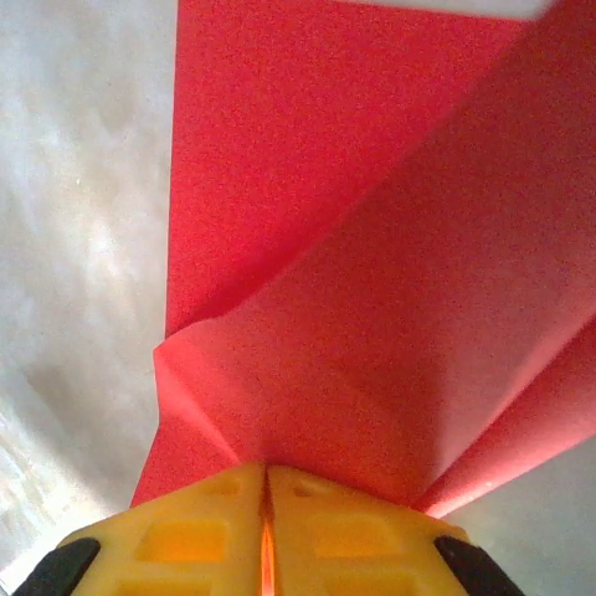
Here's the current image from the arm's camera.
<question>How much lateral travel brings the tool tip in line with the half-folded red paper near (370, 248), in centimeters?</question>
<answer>1.2 cm to the right</answer>
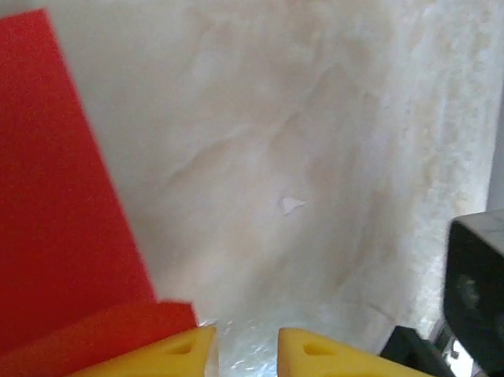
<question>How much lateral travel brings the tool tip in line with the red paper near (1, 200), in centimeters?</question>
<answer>4.1 cm to the left</answer>
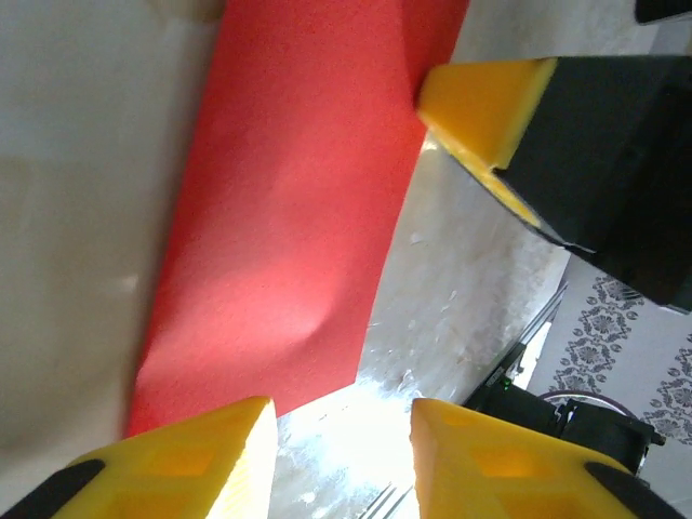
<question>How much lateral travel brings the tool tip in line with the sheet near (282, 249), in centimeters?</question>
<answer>1.7 cm to the left</answer>
